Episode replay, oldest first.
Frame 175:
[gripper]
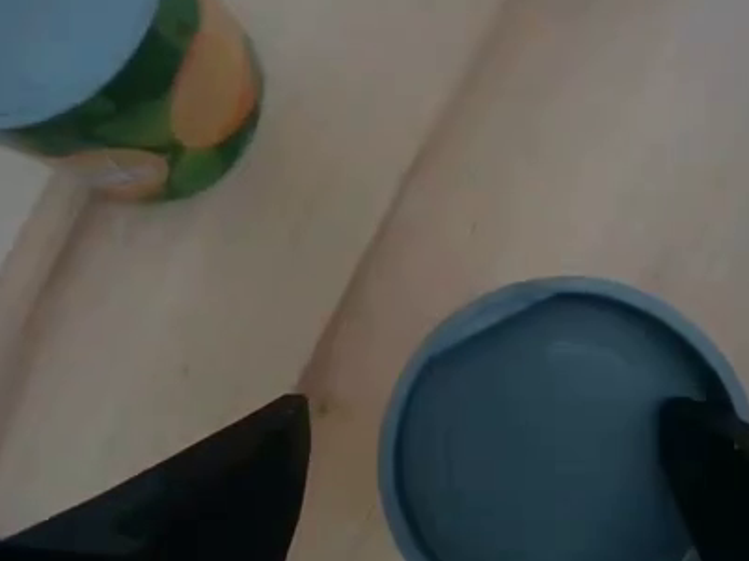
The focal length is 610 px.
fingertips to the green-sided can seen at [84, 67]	10 cm
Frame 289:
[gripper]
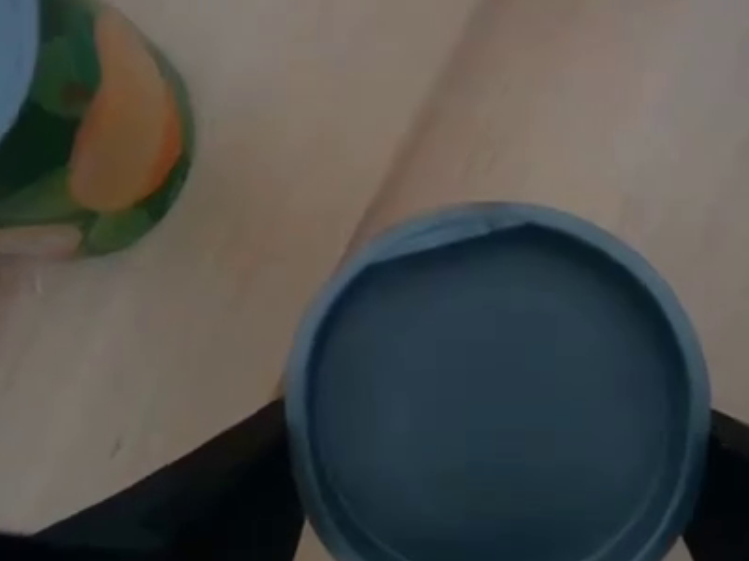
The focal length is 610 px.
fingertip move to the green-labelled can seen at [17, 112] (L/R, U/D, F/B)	8 cm left, then 5 cm up, then 1 cm forward
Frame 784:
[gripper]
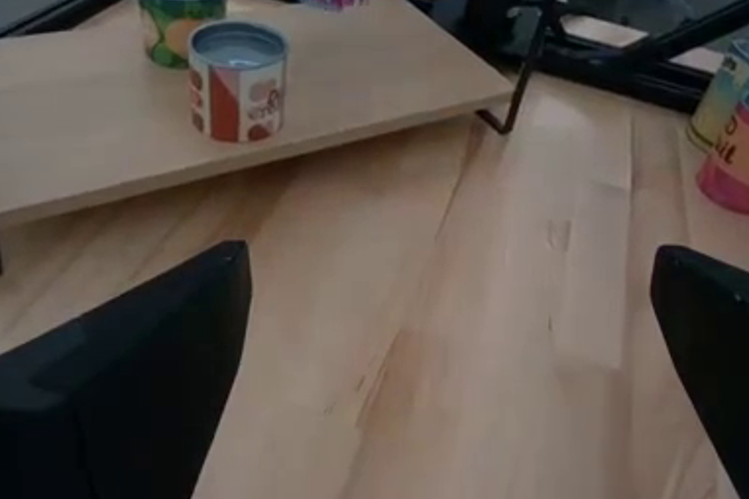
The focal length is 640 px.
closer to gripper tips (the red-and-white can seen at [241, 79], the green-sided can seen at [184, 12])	The red-and-white can
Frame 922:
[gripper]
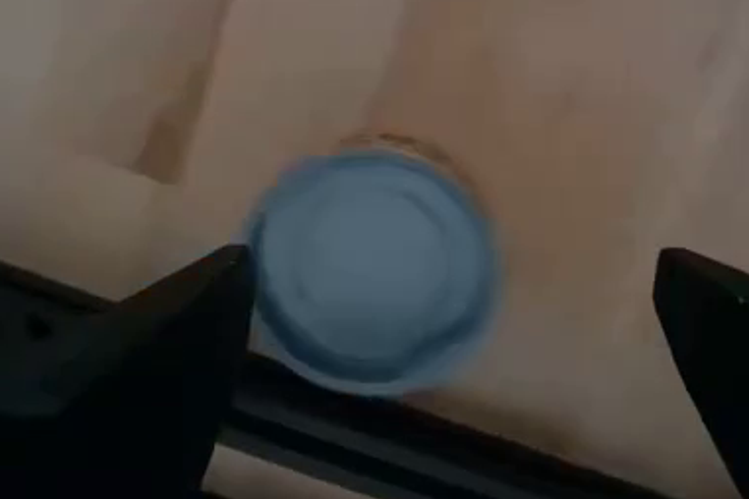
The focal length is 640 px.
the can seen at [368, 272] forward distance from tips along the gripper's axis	5 cm
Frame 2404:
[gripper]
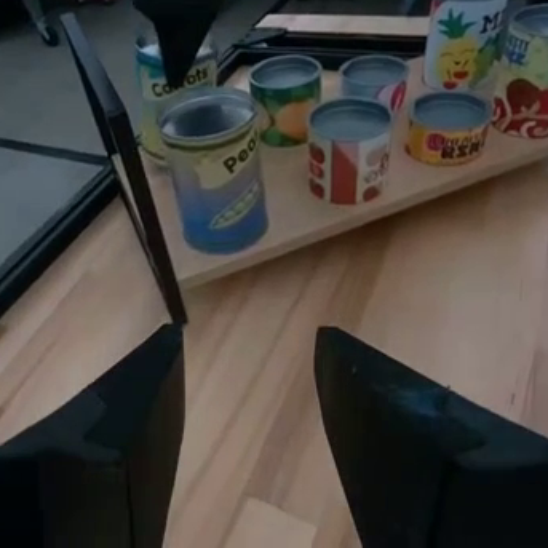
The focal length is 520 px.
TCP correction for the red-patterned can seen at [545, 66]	24 cm right, then 7 cm up
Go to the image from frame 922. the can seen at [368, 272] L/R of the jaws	Left
